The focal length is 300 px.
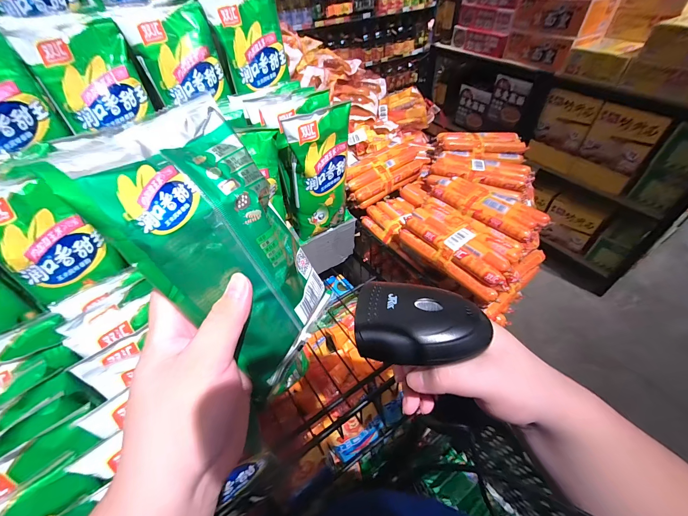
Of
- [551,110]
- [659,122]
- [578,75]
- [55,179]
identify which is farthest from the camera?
[551,110]

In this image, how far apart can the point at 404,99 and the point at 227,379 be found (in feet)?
2.455

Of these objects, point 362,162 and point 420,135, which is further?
point 420,135

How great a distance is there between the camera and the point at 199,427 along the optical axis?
0.150 m

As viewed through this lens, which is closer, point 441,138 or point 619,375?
point 441,138

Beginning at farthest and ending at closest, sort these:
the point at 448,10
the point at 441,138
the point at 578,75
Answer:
the point at 448,10 > the point at 578,75 > the point at 441,138

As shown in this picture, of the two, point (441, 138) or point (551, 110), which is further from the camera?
point (551, 110)

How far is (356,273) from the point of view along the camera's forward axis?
65.5 centimetres

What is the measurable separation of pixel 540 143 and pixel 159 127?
6.215 feet

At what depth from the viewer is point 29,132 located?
345 millimetres

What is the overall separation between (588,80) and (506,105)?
0.410 metres

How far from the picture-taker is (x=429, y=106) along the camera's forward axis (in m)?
0.739

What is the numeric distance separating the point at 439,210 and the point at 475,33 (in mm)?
1747

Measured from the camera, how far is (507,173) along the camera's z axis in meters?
0.499

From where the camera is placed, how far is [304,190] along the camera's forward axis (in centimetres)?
43.5

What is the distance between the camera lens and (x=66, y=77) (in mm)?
346

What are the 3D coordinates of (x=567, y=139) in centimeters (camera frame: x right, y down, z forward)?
(112.5, -59.5, 149.2)

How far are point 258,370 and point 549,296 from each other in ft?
5.876

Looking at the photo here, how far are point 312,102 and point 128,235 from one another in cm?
33.7

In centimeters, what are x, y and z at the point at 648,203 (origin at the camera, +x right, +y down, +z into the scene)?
(135.9, -24.2, 132.6)

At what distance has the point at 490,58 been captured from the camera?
1621 millimetres

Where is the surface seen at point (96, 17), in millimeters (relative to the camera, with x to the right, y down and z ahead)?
(-286, -278, 343)

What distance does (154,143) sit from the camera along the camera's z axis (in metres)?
0.173
